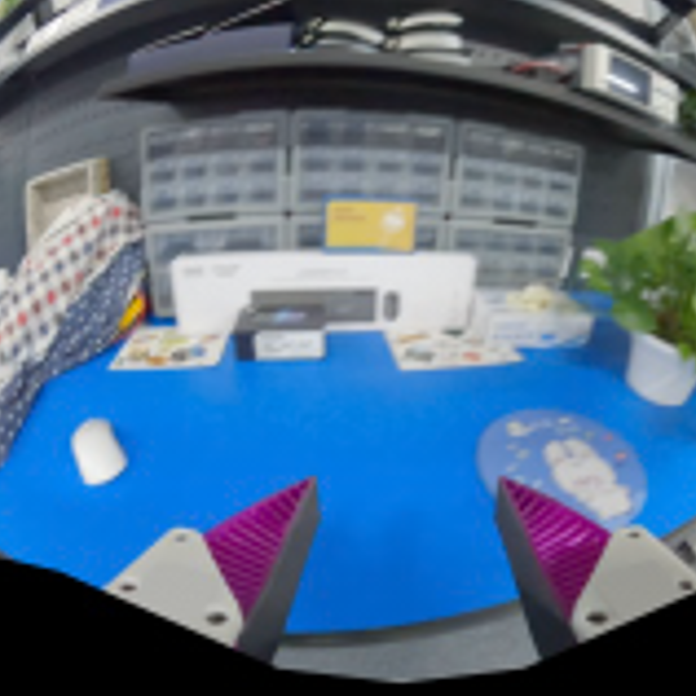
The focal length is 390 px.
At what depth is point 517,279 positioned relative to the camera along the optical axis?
2.396ft

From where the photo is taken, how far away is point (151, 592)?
0.070 metres

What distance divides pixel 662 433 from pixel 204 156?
2.810ft

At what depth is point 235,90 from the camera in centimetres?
63.3

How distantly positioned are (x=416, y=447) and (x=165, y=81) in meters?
0.613

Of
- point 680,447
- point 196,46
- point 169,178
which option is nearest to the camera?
point 680,447

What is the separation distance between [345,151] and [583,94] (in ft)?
1.381

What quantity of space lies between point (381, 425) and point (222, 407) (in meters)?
0.209

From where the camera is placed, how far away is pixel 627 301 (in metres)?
0.428

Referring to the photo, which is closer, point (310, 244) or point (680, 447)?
point (680, 447)

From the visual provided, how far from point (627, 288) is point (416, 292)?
35.6 cm

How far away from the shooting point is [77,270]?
21.39 inches

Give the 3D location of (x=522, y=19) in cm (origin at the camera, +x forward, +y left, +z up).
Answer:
(44.9, -29.1, 60.5)

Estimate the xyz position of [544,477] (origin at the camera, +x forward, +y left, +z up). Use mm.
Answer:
(363, -208, -145)

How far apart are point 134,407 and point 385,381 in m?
0.366

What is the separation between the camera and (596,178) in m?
0.757

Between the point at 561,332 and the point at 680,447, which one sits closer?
the point at 680,447

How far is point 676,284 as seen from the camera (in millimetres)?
408

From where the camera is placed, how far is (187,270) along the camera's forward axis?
2.013 ft

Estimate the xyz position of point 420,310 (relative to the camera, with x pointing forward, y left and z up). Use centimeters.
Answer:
(66.9, -12.7, 6.6)

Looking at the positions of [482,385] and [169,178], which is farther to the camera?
[169,178]

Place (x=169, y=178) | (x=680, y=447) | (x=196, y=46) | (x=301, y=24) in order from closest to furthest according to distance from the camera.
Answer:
1. (x=680, y=447)
2. (x=196, y=46)
3. (x=301, y=24)
4. (x=169, y=178)

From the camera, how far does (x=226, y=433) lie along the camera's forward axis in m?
0.445
